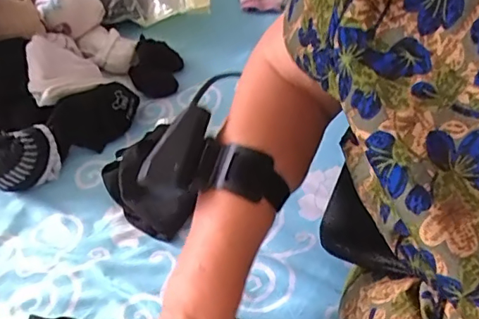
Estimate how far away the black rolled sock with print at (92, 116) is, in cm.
54.2
